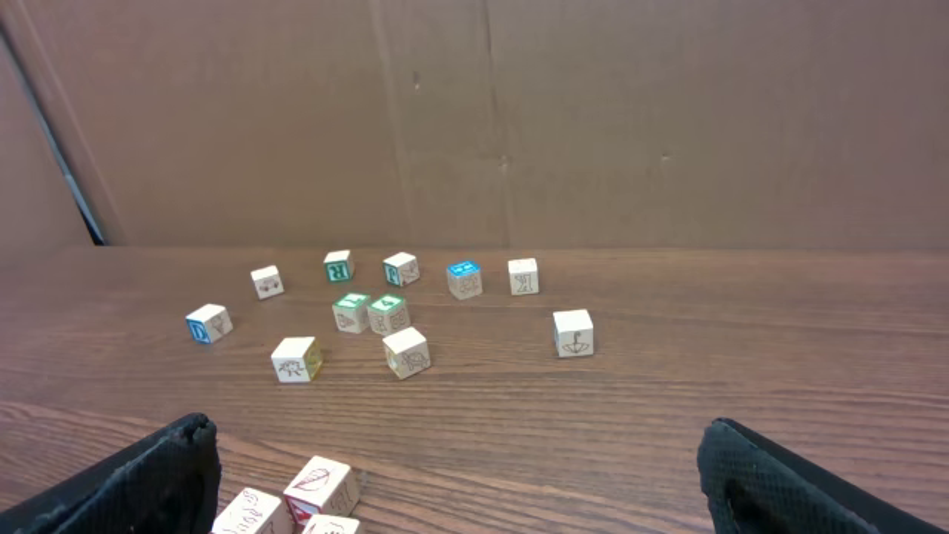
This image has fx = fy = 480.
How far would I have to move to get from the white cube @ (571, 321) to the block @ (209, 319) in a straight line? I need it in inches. 15 inches
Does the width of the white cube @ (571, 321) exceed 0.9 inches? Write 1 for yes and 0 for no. 1
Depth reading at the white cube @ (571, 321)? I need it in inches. 17 inches
